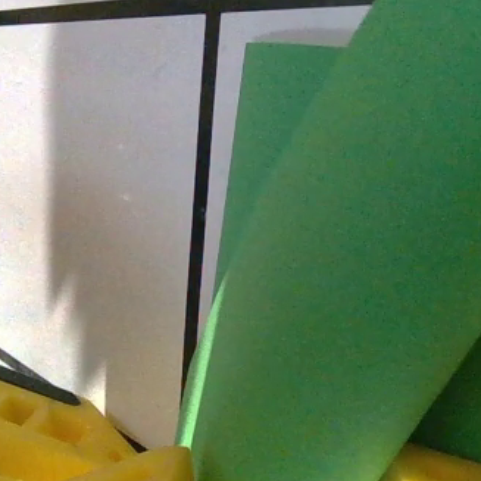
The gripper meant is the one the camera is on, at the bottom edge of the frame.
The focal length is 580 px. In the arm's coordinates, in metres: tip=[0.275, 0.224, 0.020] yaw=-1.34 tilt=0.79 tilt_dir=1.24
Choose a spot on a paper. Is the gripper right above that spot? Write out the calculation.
Paper: pixel (431, 225)
Where the gripper would land: (281, 473)
Error right in the picture: about 0.031 m
Error up in the picture: about 0.040 m
Picture right, in the arm's axes = (cos(yaw), sin(yaw)) = (cos(-1.34), sin(-1.34)) = (0.229, -0.973)
Picture up, in the arm's axes = (-sin(yaw), cos(yaw)) = (0.973, 0.229)
Move = error right * picture right + error up * picture up = 0.031 * (0.229, -0.973) + 0.040 * (0.973, 0.229) = (0.046, -0.021) m
Target = tip + move = (0.275, 0.224) + (0.046, -0.021) = (0.321, 0.203) m
Length of the move = sqrt(0.046^2 + (-0.021)^2) = 0.051 m
Lined up (within 0.02 m)? 0.051 >= 0.02, so no
